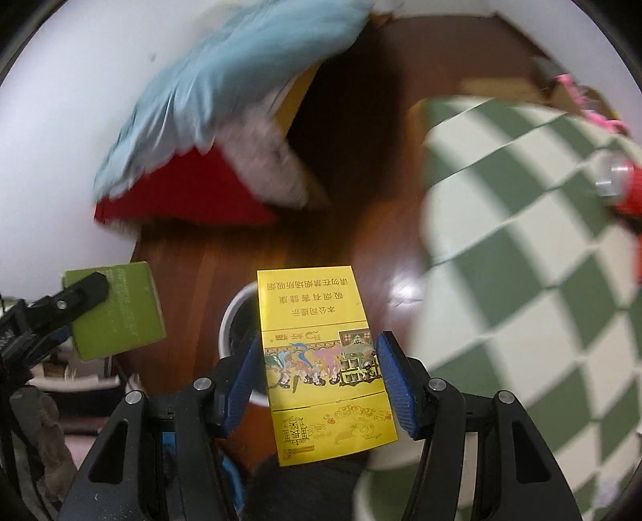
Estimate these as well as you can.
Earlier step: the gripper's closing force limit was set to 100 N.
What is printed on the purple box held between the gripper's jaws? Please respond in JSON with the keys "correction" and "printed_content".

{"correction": "The box held between the jaws is yellow, not purple.", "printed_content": "Text characters and a colourful illustration"}

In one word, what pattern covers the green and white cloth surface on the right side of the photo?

Checkered

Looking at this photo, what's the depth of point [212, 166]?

54.7 cm

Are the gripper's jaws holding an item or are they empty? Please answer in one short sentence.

The gripper's jaws are holding an item.

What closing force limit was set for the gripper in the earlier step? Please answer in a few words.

100 N

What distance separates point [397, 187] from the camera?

71.1 cm

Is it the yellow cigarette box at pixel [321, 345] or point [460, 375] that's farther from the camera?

Point [460, 375]

